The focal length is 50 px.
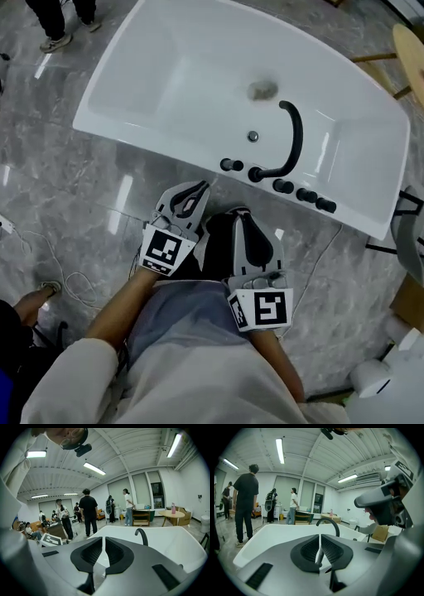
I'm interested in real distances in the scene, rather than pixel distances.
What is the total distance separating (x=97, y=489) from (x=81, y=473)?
77.57 inches

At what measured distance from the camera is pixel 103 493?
11.850 ft

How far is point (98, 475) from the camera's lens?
8.175ft

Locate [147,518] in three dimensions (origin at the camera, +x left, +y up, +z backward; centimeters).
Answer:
(-185.2, -27.4, -175.5)

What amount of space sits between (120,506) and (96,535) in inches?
100.65

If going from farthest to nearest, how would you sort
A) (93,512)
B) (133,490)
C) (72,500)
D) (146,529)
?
(72,500) → (133,490) → (93,512) → (146,529)

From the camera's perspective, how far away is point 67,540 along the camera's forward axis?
141.5 cm

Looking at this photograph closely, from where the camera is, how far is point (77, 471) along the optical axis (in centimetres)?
176.5

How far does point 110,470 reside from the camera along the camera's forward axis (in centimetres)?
225.4

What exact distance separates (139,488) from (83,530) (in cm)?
386.3

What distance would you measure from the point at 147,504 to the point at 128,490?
1.342m

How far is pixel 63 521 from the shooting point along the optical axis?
1429mm

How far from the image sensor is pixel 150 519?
1742 millimetres

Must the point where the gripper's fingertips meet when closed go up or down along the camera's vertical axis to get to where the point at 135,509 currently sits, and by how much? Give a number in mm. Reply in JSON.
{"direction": "up", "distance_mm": 168}

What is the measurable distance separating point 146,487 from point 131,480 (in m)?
0.969

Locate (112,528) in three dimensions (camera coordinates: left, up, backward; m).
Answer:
(-0.176, -0.342, -0.988)

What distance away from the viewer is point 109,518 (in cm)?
277.2

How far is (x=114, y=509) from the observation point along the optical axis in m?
2.865

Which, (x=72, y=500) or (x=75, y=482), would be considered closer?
(x=75, y=482)

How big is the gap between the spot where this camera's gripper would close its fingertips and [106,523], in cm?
263.9

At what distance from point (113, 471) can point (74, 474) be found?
2.076 meters

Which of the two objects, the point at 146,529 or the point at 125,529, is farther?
the point at 125,529

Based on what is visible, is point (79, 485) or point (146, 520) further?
point (79, 485)

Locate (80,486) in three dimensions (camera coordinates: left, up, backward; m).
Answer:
(1.907, 2.008, -3.469)

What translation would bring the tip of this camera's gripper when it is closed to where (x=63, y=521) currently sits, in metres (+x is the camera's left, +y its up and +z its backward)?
(1.418, -0.294, -1.325)

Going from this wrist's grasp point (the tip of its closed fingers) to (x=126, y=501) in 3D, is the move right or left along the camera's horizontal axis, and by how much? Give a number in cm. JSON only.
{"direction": "right", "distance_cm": 86.2}

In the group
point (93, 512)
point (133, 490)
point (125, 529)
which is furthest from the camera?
point (133, 490)
